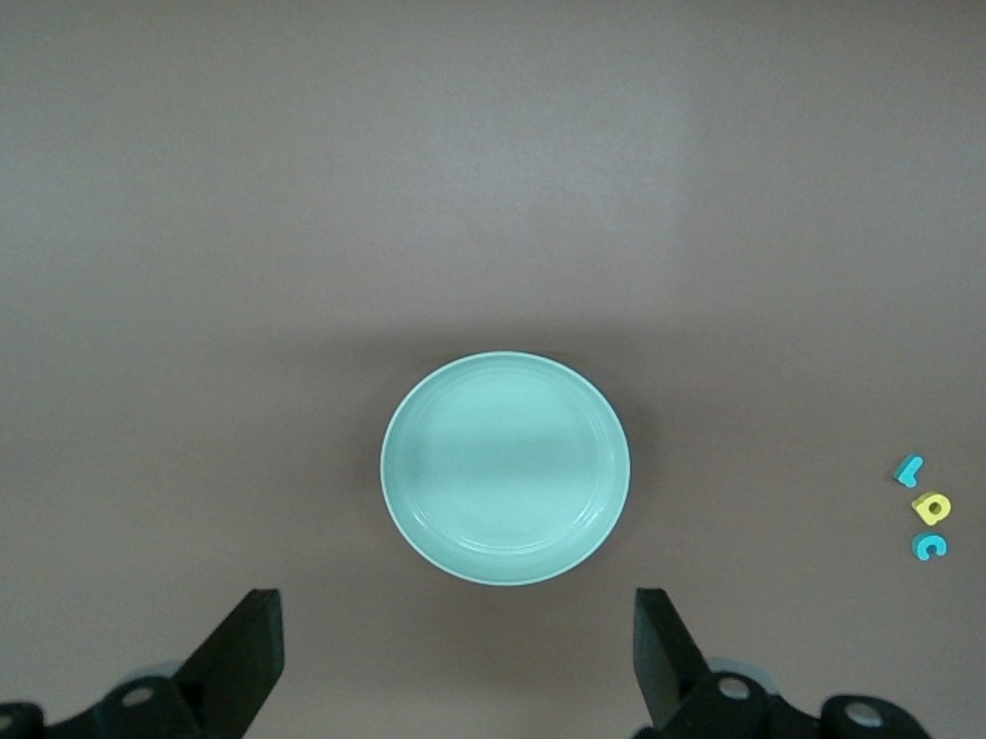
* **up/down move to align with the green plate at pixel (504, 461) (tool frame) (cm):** down: 4
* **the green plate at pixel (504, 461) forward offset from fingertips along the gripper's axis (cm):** 33
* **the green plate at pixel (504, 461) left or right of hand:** right
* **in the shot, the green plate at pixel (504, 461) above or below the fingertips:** above
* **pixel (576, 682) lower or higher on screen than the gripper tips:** lower
